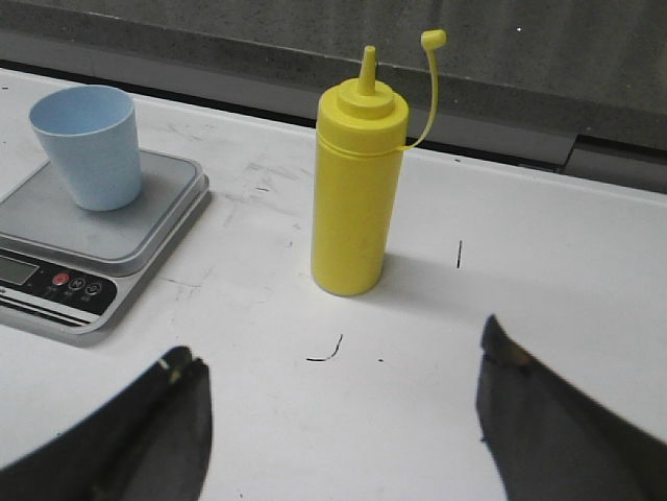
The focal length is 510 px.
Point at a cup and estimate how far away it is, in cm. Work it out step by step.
Location: (94, 177)
Edge pixels: (79, 87), (91, 209)
Span in pixels = √((91 − 79)² + (209 − 87)²) = 123 px
Real span ≈ 10.0 cm
Depth = focal length × real span / span in pixels = 510 × 10.0 / 123 = 41.5 cm
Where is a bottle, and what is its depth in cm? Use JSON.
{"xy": [362, 115], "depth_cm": 32.8}
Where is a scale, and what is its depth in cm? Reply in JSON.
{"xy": [75, 263], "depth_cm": 41.0}
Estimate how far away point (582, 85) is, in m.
0.54
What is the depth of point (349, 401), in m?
0.36
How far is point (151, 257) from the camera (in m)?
0.43
